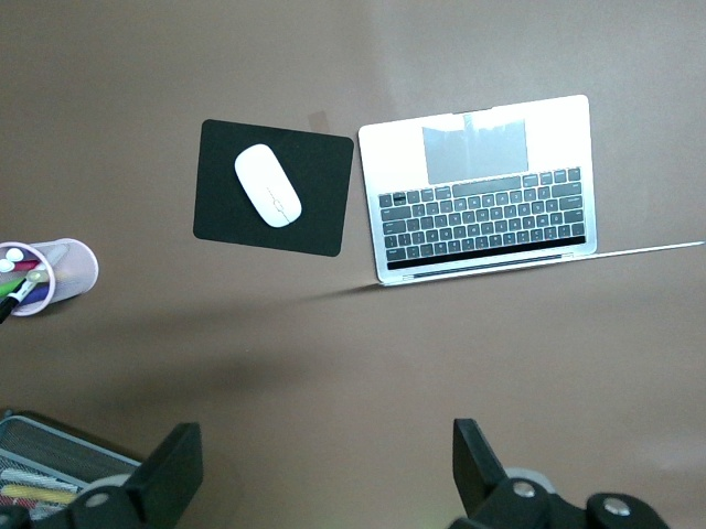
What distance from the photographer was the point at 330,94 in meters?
0.561

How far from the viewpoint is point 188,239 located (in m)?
0.594

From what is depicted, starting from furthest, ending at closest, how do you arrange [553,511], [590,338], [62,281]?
[590,338] → [62,281] → [553,511]

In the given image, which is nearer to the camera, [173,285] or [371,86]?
[371,86]

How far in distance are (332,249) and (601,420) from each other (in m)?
0.464

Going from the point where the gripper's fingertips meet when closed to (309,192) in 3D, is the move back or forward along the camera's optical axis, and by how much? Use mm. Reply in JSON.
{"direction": "forward", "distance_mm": 417}

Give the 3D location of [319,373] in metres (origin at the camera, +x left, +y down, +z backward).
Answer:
(0.054, 0.150, -0.618)

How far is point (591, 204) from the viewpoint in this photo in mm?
569

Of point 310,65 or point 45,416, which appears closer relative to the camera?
point 310,65

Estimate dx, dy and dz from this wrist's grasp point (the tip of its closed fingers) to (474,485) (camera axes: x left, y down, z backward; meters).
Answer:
(-0.044, -0.001, 0.044)

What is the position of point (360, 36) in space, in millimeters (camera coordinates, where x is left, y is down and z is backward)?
(-5, -301, -551)

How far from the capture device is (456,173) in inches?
22.37

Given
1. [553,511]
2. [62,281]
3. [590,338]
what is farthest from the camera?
[590,338]

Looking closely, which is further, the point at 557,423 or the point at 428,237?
the point at 557,423

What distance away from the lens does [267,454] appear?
0.637 meters

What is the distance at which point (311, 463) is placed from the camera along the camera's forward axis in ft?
2.091

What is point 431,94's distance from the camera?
1.833ft

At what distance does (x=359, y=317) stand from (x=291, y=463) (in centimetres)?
24.6

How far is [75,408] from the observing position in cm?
63.2

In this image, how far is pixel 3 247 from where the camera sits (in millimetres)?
492

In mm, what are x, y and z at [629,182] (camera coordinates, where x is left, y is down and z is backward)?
(-367, -117, -570)

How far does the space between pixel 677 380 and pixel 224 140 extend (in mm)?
722

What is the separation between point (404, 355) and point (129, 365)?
40.1 cm

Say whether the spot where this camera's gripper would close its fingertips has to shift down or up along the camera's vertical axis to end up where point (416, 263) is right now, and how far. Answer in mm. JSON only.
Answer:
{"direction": "up", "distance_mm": 69}

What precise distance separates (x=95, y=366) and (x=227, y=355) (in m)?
0.198

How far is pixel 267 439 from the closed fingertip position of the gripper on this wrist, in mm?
521

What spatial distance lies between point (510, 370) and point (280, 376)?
33.1 centimetres
